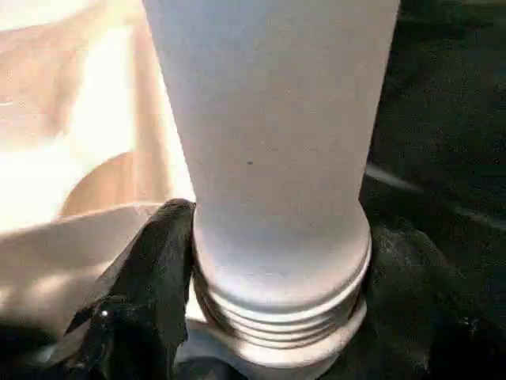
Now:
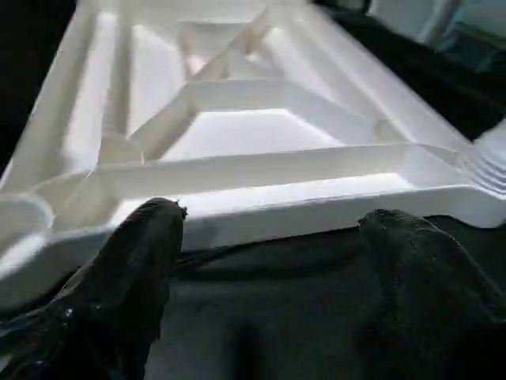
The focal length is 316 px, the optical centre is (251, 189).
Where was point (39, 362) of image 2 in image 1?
on the gripper
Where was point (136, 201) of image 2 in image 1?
out of view
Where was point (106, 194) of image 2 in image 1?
out of view
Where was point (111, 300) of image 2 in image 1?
on the gripper
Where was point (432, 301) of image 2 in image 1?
on the gripper
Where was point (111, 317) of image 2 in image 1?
on the gripper
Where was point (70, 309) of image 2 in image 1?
on the gripper
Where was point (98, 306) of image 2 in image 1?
on the gripper
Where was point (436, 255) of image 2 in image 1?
on the gripper
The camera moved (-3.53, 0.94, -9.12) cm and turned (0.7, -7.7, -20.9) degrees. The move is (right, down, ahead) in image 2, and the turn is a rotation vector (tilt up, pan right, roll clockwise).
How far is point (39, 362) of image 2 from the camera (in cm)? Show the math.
In image 1: it moves with the camera, so can't triangulate
Depth by eye ≈ 5.0 cm
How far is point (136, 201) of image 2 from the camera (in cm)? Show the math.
In image 1: out of view, so can't triangulate
Depth by eye ≈ 22.2 cm
